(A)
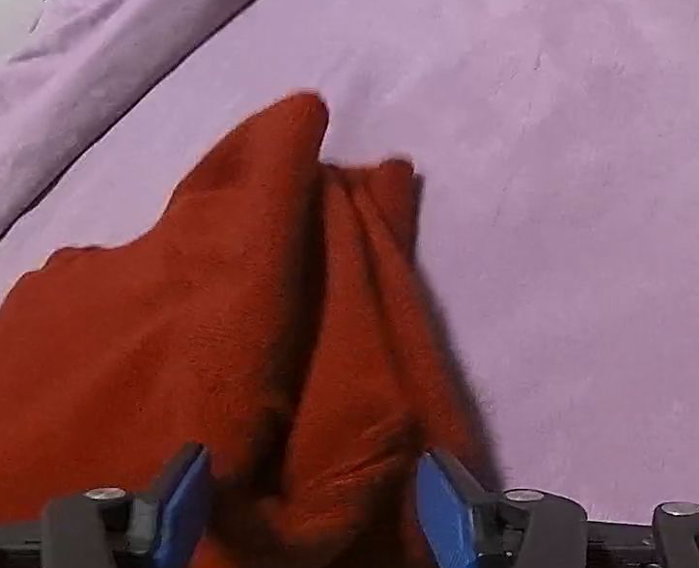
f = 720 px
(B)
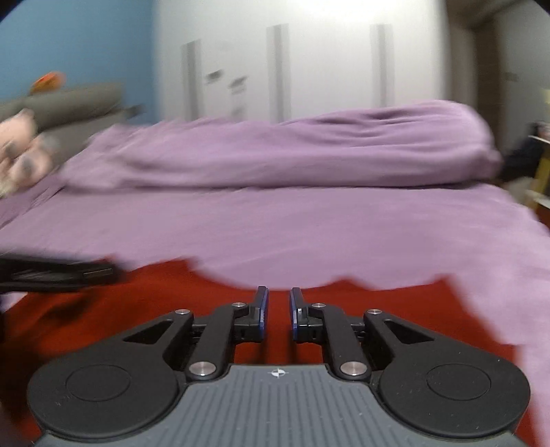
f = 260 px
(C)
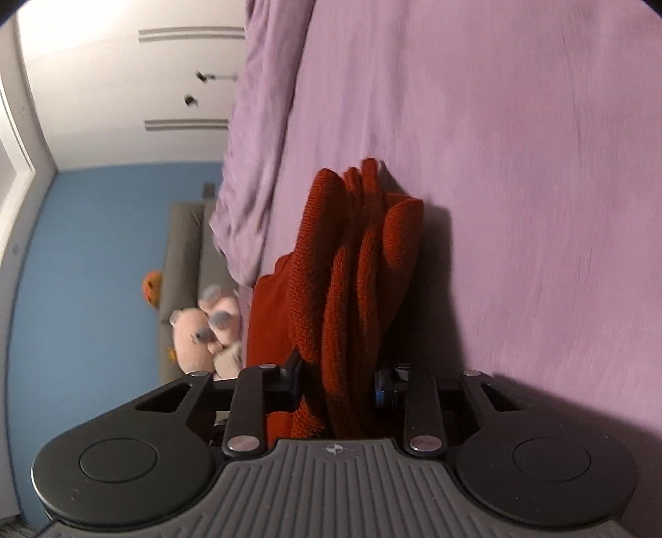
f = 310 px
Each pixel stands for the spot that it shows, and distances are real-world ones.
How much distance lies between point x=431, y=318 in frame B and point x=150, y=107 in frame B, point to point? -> 2.429 m.
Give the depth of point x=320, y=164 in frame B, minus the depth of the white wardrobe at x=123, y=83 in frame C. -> -0.875 m.
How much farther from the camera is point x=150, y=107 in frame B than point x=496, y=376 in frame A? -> 1.655 m.
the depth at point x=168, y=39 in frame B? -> 1.671 m.
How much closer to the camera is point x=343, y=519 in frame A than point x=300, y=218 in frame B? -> 0.279 m.
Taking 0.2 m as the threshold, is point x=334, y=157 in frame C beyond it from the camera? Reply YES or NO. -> YES.
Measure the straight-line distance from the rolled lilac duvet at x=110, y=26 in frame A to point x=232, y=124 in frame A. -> 0.313 m.
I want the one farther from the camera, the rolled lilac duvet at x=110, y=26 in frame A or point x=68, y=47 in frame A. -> Point x=68, y=47 in frame A.
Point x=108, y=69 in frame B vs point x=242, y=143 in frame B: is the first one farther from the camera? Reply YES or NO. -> YES.
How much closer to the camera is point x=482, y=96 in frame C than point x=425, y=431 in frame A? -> 0.057 m.
